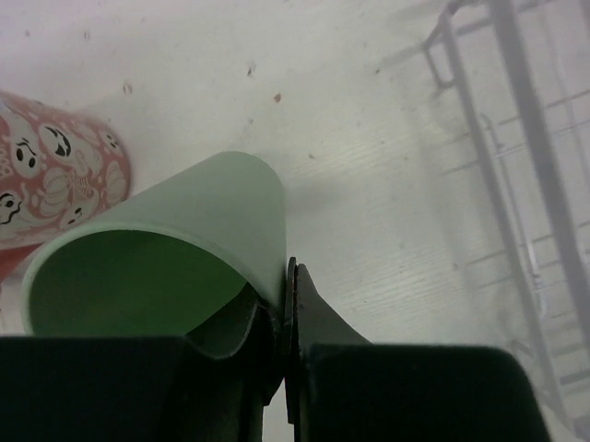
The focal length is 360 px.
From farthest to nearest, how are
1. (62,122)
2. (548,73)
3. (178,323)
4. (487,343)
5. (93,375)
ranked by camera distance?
(487,343) → (548,73) → (62,122) → (178,323) → (93,375)

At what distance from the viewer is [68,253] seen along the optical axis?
11.5 centimetres

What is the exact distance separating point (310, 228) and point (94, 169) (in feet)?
0.469

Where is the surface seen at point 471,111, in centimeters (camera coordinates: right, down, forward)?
(11.7, -7.7, 24.4)

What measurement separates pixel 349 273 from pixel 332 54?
0.504 feet

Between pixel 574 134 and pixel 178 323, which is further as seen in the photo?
pixel 574 134

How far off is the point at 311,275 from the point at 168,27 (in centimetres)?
20.3

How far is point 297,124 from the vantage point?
0.251 meters

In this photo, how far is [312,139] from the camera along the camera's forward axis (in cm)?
25.2

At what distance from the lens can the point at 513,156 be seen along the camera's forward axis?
24.5 centimetres

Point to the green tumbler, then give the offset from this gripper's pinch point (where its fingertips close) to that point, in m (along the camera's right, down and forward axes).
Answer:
[185,230], offset (-0.024, -0.022, -0.048)

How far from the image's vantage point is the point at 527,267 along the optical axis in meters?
0.253

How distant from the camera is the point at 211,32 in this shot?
0.248 meters

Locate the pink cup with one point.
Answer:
[55,175]

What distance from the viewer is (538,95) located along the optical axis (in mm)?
240

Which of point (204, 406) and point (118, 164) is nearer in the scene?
point (204, 406)

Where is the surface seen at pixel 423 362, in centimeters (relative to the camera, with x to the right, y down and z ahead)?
(1.2, 1.3, 3.3)

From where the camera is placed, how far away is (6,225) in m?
0.164

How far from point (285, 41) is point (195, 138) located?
0.092 m
